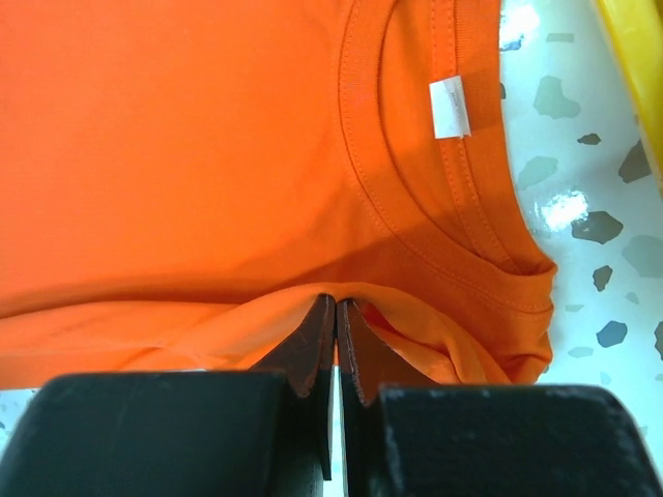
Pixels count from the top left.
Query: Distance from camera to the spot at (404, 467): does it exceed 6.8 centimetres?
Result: No
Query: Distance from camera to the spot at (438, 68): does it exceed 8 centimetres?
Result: Yes
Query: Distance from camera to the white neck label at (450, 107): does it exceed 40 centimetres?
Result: No
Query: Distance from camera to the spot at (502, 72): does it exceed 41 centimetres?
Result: No
